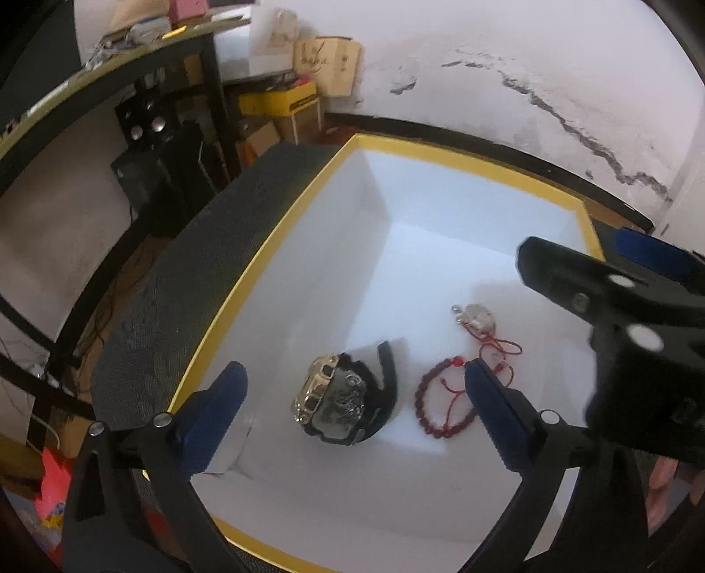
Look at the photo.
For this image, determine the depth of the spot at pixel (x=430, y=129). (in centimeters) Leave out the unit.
131.7
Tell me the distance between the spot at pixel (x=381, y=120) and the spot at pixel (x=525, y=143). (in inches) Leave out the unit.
33.9
